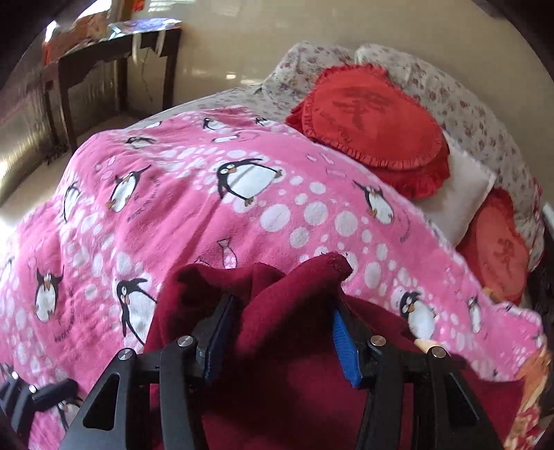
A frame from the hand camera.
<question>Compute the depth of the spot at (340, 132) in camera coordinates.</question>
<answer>approx. 414 mm</answer>
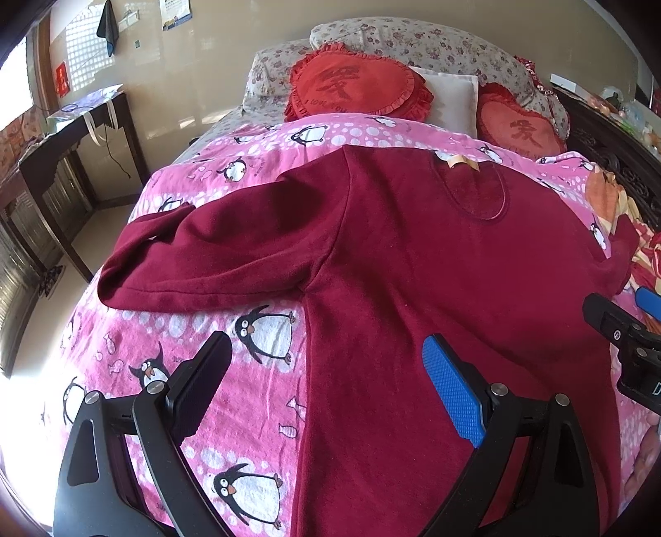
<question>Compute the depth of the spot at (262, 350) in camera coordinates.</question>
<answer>approx. 199 mm</answer>
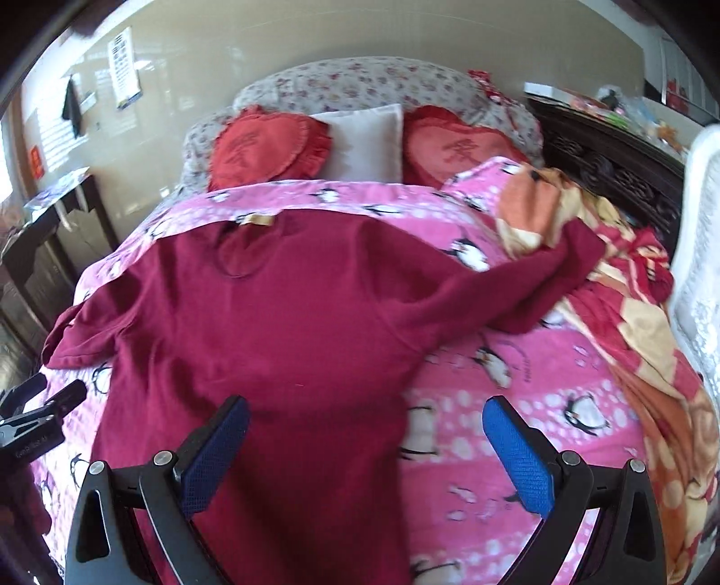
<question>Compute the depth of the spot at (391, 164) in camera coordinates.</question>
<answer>approx. 720 mm</answer>
